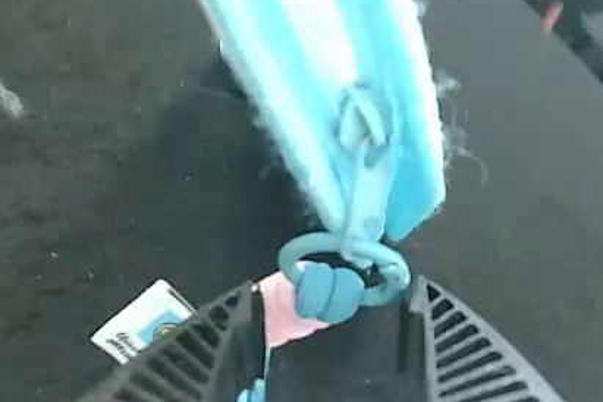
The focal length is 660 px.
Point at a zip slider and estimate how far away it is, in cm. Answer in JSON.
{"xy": [363, 132], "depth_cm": 12.3}
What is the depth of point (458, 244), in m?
0.303
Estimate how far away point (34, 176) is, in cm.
24.1
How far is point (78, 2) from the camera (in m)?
0.291
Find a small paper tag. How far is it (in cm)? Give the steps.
Pixel: (143, 322)
Endpoints: (105, 351), (179, 294)
Apparent size = √((179 − 105)² + (351 − 294)²) = 93 px
True size ≈ 3.1 cm
Depth = focal length × true size / apparent size = 660 × 3.1 / 93 = 22.0 cm
